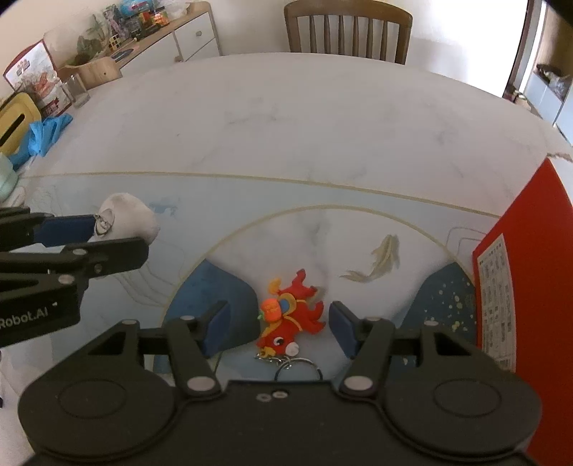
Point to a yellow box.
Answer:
[16, 120]

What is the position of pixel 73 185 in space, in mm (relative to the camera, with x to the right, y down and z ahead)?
(-281, -79, 273)

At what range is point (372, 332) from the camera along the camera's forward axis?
3.29 inches

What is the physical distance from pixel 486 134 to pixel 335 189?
0.777 ft

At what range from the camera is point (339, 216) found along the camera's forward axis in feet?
0.667

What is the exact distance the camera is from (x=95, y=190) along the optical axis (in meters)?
0.259

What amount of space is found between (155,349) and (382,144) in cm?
25.4

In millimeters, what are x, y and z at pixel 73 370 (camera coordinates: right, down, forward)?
(-55, 33, 48)

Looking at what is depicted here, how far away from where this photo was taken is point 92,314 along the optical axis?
0.182m

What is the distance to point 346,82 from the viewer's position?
0.996 feet

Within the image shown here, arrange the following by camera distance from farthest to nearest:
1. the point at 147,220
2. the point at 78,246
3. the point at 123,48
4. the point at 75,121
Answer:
1. the point at 123,48
2. the point at 75,121
3. the point at 147,220
4. the point at 78,246

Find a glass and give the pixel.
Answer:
(77,91)

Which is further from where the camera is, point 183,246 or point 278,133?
point 278,133

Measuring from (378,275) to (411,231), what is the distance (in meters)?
0.049

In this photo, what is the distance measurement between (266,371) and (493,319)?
15.2 centimetres

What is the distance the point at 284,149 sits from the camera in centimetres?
24.6

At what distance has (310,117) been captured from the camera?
27.0cm

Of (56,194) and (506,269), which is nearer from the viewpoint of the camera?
(506,269)

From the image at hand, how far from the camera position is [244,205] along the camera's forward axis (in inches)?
8.59
